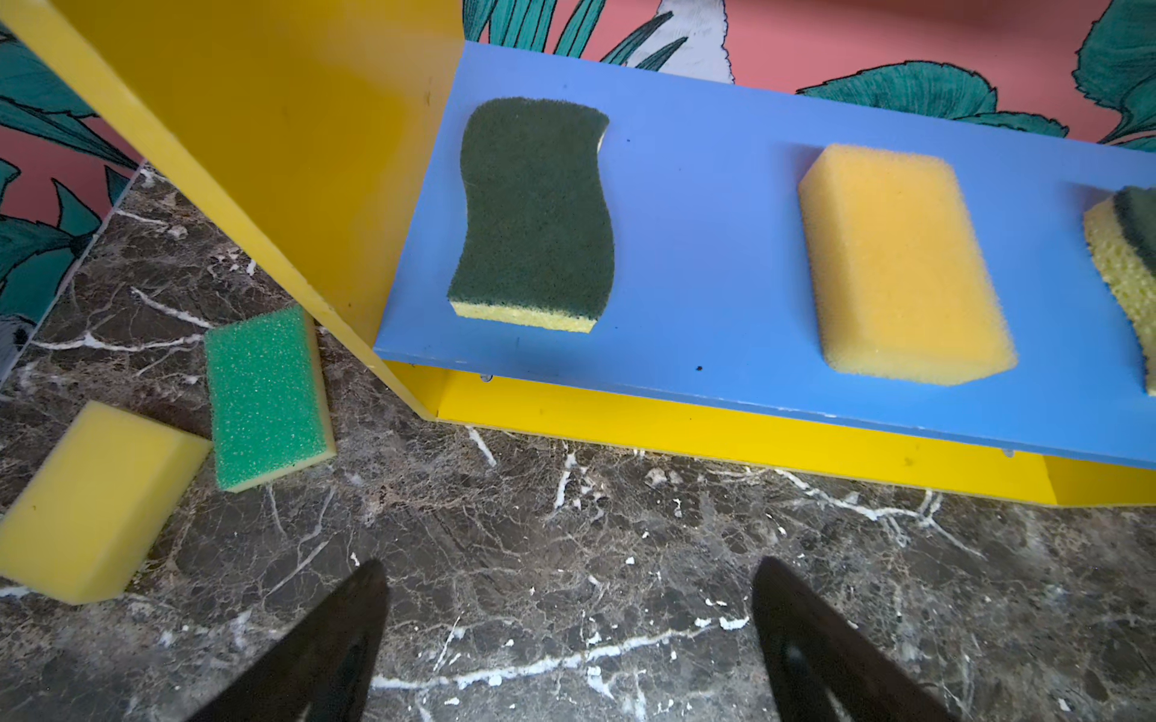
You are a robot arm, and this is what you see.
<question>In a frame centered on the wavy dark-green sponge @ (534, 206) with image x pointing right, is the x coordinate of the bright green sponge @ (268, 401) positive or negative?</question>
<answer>negative</answer>
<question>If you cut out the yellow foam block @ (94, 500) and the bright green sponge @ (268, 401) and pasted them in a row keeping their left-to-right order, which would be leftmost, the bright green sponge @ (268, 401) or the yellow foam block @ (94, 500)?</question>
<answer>the yellow foam block</answer>
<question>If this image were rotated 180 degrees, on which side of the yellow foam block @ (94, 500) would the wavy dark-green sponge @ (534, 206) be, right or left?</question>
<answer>left</answer>
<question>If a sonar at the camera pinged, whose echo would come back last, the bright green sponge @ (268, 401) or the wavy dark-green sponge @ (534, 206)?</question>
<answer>the bright green sponge</answer>
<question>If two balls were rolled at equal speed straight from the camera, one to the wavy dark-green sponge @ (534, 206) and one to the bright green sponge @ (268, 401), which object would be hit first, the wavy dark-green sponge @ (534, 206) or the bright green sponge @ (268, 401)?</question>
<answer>the wavy dark-green sponge</answer>
